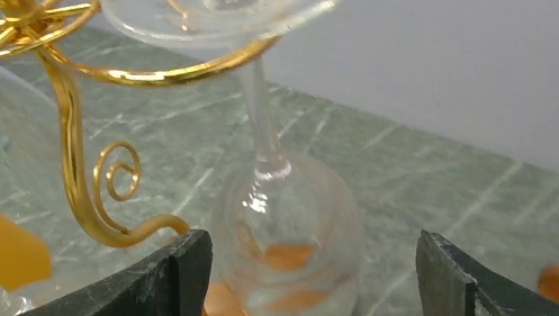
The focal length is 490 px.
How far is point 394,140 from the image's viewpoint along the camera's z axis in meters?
0.58

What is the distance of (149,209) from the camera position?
0.56 metres

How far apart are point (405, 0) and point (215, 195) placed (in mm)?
292

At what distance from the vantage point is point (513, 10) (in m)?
0.43

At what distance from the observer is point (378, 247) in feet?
1.56

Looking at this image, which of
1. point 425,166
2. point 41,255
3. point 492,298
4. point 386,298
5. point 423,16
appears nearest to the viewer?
point 492,298

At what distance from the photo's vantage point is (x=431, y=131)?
57.6cm

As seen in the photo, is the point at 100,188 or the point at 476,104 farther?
the point at 476,104

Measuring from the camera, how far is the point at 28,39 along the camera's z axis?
0.21m

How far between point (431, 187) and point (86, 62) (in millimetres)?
574

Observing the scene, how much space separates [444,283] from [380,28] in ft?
1.53

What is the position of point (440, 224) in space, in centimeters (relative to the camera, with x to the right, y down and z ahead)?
(16.4, 6.8, 48.1)

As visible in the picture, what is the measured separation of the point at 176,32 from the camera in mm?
128

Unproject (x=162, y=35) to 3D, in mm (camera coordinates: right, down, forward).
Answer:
(-29, -30, 127)

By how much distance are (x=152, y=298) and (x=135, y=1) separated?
8.1cm

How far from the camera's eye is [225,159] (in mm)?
600

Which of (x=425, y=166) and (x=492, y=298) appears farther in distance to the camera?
(x=425, y=166)

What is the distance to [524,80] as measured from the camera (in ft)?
1.53

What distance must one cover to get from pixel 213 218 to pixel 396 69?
0.875 ft

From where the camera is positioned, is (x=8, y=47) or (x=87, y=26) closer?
(x=8, y=47)

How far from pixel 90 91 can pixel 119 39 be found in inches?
5.40

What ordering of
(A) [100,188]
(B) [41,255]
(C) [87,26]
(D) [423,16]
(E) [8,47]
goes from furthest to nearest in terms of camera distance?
(C) [87,26] > (D) [423,16] > (B) [41,255] > (A) [100,188] > (E) [8,47]

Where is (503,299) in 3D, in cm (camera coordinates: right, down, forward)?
(4.0, 2.6, 8.3)
